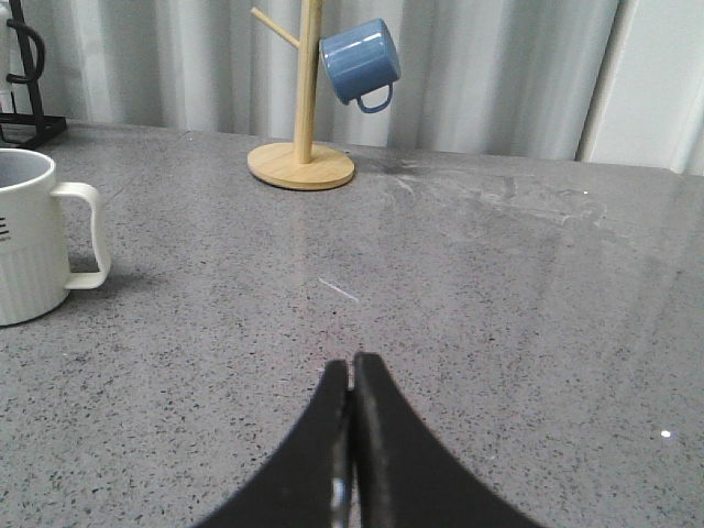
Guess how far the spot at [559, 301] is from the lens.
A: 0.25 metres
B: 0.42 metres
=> B
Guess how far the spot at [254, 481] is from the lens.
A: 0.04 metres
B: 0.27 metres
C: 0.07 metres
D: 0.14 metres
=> C
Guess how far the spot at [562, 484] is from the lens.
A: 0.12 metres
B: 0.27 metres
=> B
